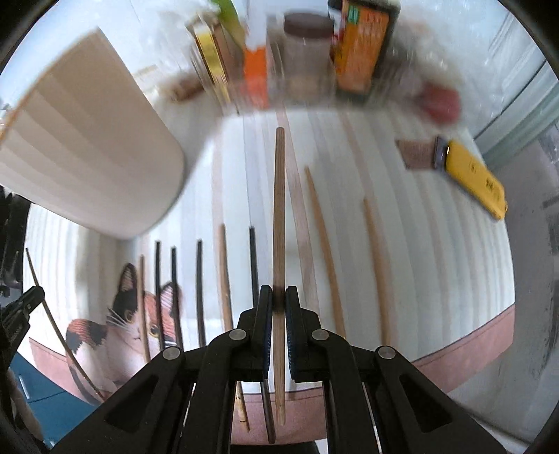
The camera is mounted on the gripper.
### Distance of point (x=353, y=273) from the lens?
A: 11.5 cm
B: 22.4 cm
B: 22.4 cm

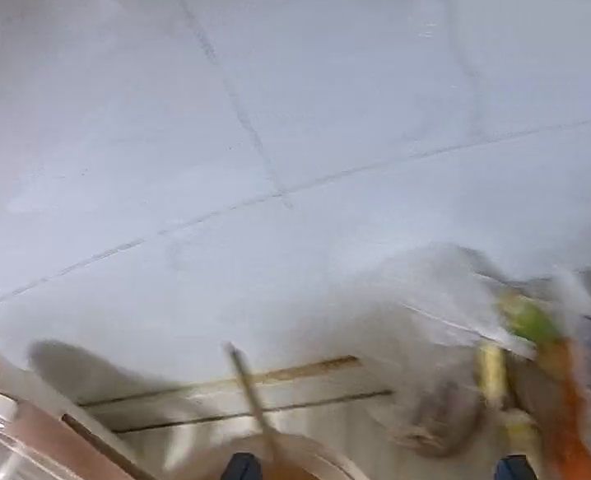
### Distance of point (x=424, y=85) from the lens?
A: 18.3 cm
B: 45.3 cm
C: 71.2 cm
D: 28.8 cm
D: 28.8 cm

